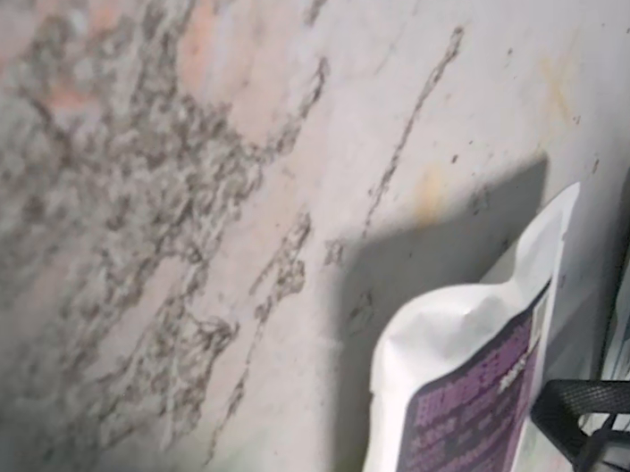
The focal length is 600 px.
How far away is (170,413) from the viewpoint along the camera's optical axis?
0.076 metres

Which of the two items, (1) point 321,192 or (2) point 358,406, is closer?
(1) point 321,192

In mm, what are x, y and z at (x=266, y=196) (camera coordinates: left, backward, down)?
(7, -84, -4)

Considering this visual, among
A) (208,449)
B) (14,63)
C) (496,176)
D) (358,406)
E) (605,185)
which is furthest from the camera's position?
(605,185)

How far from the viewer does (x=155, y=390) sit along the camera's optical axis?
0.241 feet

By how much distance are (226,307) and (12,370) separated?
0.099ft

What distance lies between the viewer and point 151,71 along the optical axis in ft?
0.216

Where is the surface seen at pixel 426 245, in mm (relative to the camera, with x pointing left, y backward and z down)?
(-22, -123, 3)

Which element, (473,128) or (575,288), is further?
(575,288)

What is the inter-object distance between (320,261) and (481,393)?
0.205 feet

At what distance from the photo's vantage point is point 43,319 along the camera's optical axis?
2.35 inches

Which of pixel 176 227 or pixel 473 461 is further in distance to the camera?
pixel 473 461

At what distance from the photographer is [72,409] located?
64 millimetres

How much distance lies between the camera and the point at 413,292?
123 mm

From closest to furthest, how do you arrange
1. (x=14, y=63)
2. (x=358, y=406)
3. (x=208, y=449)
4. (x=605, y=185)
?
(x=14, y=63), (x=208, y=449), (x=358, y=406), (x=605, y=185)

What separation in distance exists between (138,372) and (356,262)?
0.045 m

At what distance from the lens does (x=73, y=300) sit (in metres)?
0.062

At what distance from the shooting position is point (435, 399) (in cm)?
12.2

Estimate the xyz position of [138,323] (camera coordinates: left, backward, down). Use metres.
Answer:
(0.022, -0.070, 0.010)

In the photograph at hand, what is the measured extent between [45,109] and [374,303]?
2.77 inches

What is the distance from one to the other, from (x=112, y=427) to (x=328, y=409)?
4.8cm

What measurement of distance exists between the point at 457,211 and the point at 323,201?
0.154 ft

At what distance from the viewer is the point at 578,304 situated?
9.16 inches
